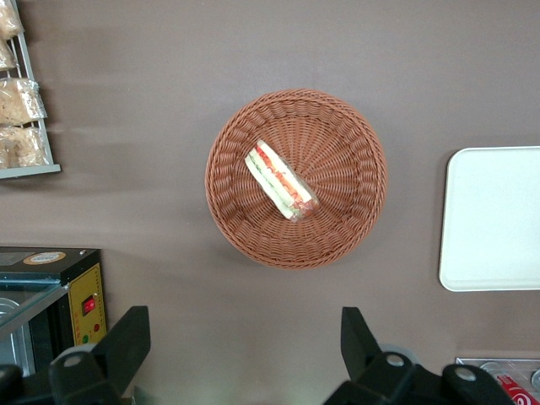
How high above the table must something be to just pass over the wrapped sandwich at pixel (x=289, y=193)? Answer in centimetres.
12.8 cm
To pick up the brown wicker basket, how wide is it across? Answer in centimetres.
29.2 cm
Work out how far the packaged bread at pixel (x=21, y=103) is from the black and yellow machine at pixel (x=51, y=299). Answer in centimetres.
31.4 cm
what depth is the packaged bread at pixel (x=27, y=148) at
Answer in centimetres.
53.4 cm
